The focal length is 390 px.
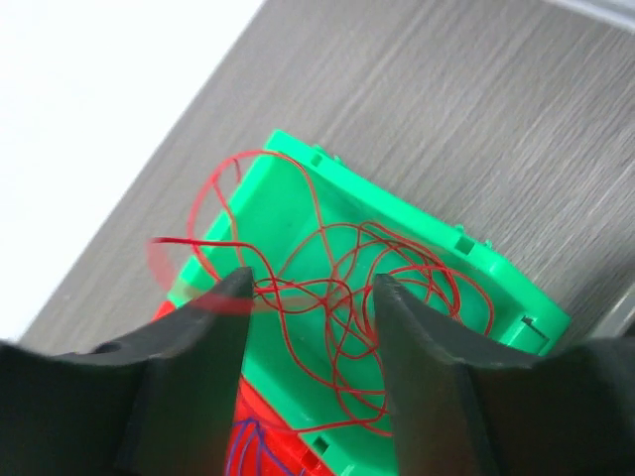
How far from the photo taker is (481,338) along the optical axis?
0.279 ft

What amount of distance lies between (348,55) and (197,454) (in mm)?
301

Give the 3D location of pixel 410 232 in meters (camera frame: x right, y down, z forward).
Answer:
(0.044, -0.002, 0.189)

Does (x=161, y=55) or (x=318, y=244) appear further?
(x=161, y=55)

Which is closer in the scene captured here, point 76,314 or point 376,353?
point 376,353

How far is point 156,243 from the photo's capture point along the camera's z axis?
35.0cm

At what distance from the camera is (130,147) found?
1.293 feet

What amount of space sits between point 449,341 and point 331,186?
0.480 ft

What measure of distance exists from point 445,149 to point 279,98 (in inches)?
5.84

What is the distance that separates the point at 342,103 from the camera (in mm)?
303

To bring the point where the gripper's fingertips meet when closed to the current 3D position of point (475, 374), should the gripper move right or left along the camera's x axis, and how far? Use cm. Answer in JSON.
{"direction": "right", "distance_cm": 2.6}

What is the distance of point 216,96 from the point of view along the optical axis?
35.8 cm

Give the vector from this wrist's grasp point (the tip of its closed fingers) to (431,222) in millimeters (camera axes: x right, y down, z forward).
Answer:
(54, -25, 29)

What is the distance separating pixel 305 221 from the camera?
0.929ft

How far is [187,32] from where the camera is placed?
1.191ft

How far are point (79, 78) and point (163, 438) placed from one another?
35.5cm

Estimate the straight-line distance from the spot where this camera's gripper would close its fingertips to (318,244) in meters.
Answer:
0.133

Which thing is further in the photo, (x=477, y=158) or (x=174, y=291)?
(x=477, y=158)

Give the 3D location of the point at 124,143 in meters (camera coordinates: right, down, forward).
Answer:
(-0.196, -0.095, 0.389)

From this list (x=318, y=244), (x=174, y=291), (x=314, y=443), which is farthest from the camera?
(x=318, y=244)

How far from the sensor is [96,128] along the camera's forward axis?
1.185ft

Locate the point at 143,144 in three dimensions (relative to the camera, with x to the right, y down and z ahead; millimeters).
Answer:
(-176, -93, 387)

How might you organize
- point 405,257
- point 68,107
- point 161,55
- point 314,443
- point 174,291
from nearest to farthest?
1. point 314,443
2. point 174,291
3. point 405,257
4. point 68,107
5. point 161,55

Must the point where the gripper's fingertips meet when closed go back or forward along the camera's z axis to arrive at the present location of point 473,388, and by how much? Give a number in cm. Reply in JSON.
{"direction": "back", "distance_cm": 9.2}

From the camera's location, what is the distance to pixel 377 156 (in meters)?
0.282

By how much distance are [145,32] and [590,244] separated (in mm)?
379

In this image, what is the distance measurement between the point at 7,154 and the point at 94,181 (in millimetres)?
77
